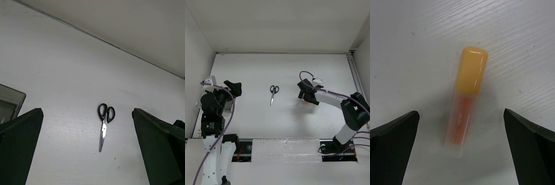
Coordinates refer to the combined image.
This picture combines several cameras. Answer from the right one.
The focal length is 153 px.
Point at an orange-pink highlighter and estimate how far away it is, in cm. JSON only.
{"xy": [464, 104], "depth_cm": 15.2}
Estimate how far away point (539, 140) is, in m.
0.078
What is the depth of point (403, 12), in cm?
14.3
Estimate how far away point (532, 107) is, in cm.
16.6
